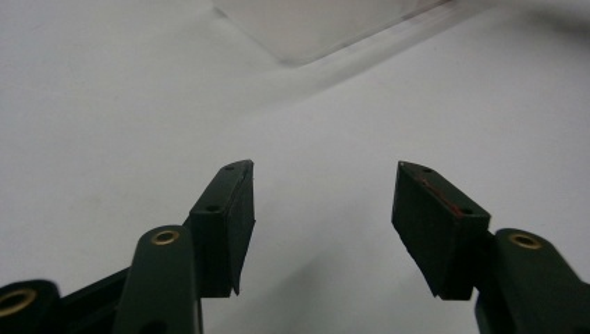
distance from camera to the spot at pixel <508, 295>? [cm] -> I'd say 5.6 centimetres.
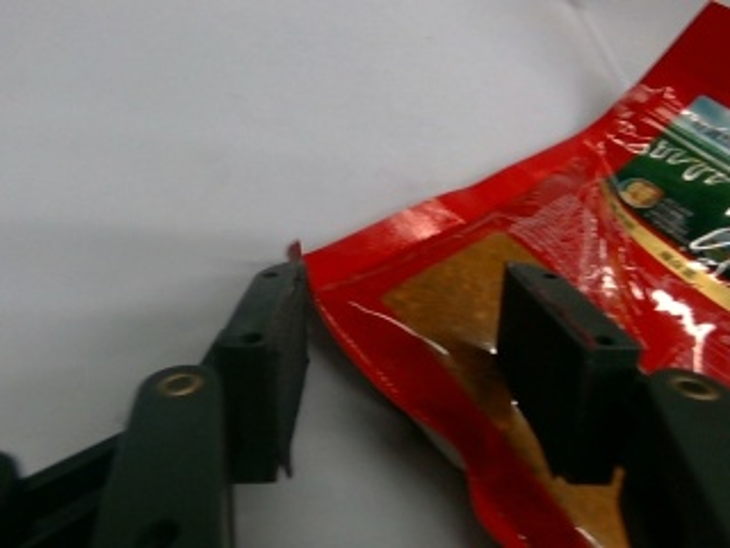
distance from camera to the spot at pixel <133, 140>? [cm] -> I'd say 16.2 centimetres.
